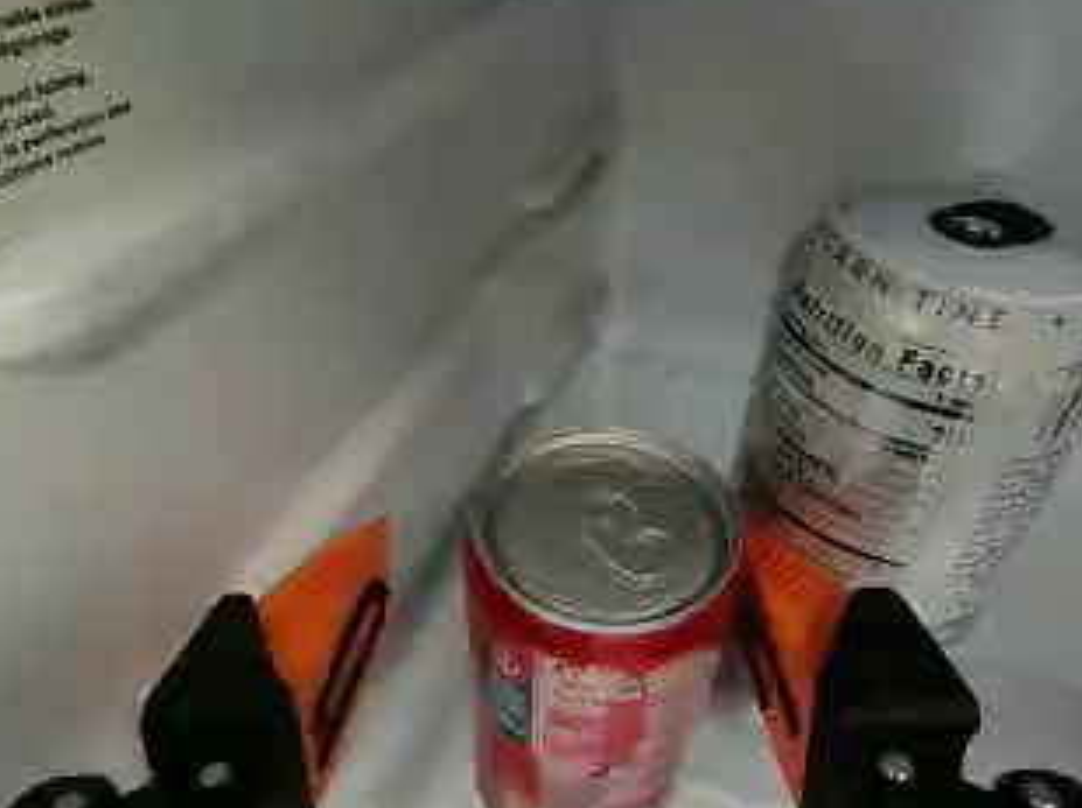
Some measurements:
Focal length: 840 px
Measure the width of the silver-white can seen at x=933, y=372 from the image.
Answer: 6.1 centimetres
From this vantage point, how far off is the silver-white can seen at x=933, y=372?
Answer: 14.7 centimetres
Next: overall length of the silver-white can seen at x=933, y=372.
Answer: 8.6 centimetres
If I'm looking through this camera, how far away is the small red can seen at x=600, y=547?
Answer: 16.5 centimetres
